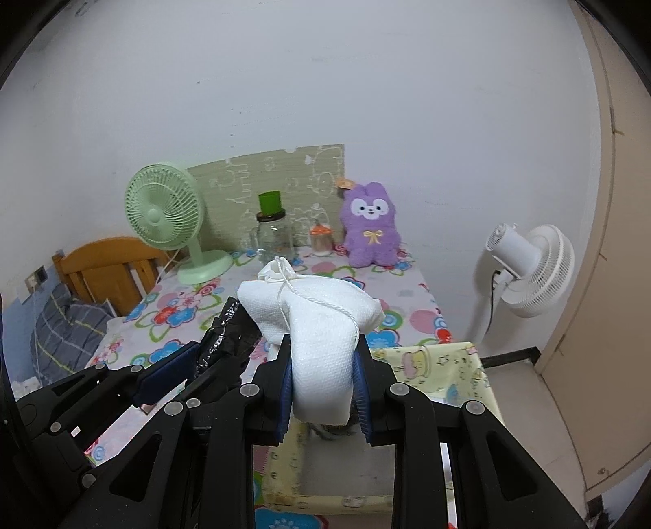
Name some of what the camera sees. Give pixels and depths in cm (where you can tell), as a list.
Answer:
- green desk fan [167,215]: 44.9 cm
- white floor fan [533,272]: 49.4 cm
- small orange-lidded jar [321,238]: 61.9 cm
- patterned board [276,179]: 62.7 cm
- white drawstring cloth pouch [317,318]: 10.4 cm
- wooden chair [106,265]

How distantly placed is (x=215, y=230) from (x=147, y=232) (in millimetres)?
253

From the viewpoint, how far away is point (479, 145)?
0.534m

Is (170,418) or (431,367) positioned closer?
(170,418)

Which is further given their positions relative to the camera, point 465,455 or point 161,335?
point 161,335

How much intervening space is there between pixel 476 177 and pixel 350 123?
39.1cm

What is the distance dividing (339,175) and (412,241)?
0.929ft

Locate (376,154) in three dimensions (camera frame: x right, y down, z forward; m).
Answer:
(0.136, -0.321, 0.583)

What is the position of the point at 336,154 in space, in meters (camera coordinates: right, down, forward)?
(0.032, -0.320, 0.589)

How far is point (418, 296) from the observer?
18.43 inches

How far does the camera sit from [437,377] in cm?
24.6

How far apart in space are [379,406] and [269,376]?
0.041m

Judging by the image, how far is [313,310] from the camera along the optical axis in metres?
0.106

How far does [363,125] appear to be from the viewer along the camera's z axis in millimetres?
544

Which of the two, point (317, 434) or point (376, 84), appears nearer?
point (317, 434)

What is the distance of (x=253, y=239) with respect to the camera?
721 mm

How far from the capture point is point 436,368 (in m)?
0.240

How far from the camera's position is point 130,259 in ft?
2.375
